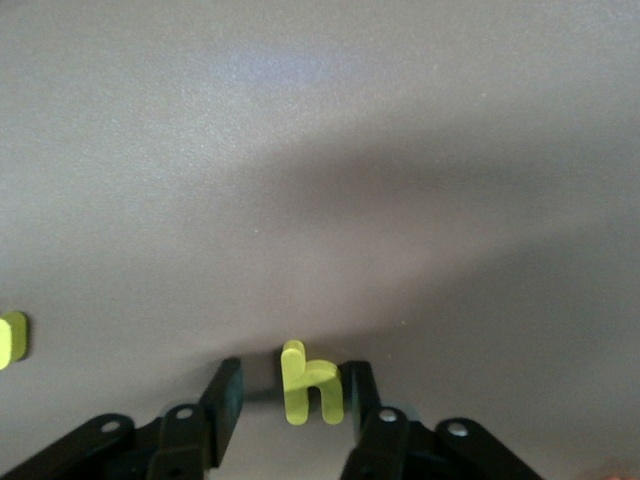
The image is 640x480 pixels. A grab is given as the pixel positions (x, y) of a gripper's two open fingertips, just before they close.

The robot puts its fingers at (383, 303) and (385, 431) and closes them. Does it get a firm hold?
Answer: No

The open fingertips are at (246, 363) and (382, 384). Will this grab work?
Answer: Yes

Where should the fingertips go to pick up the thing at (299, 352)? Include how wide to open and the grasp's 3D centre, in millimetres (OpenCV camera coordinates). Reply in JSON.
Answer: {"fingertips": [[257, 378], [372, 376]], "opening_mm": 46, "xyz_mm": [-3, 54, 153]}

